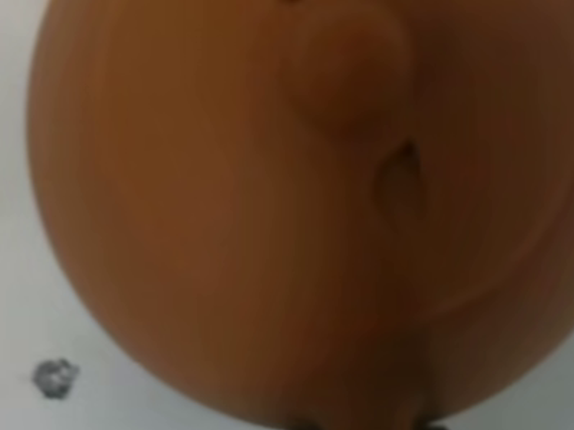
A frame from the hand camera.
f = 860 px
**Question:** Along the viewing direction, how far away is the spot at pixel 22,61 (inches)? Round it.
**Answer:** Somewhere near 9 inches.

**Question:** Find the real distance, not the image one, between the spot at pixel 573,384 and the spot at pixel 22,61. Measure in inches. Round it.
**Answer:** roughly 8 inches

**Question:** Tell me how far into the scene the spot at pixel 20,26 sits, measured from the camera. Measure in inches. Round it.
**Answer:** Close to 9 inches.

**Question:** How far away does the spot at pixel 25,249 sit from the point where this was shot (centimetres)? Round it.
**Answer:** The depth is 22 centimetres.

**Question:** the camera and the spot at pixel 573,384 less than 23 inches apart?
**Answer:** yes

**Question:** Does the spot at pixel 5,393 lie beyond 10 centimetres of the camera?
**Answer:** yes

